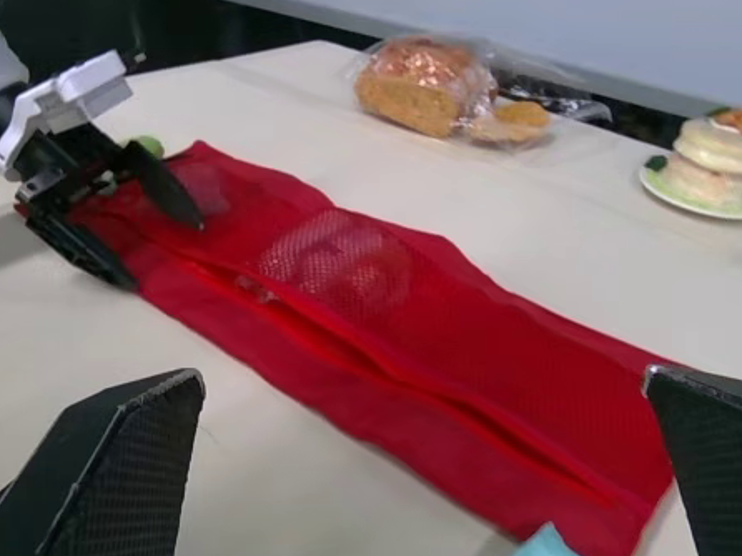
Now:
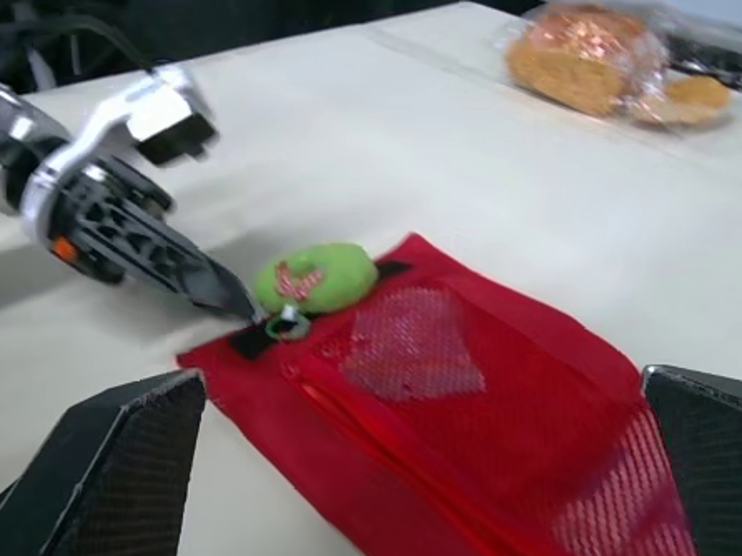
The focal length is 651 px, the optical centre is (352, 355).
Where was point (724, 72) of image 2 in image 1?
[544, 98]
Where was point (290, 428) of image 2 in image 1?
hidden
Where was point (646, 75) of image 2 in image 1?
[477, 100]
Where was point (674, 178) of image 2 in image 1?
[508, 188]
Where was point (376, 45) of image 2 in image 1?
[233, 79]
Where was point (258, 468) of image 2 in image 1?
hidden
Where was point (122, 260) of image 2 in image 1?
moved
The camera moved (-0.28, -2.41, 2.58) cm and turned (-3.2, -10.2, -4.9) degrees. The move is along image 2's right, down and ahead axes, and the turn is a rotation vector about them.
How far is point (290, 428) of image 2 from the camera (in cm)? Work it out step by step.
In image 1: hidden, so can't triangulate
Depth by eye ≈ 31.5 cm
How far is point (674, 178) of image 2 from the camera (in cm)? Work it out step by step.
In image 1: (508, 188)
Lens distortion: small
Without the rotation = (508, 188) rotated by (3.2, 10.2, 4.9) degrees = (658, 157)
Disparity in y = 157 − 178 = -21 px
Pixels from centre = 157 − 355 = -198 px
Depth = (focal length × move down − pixels from centre × move ahead) ÷ disparity = (651 × (-2.41) − (-198) × 2.58) ÷ (-21) = (-1568.91 − (-510.84)) ÷ (-21) = -1058.07 ÷ (-21) = 50.4 cm
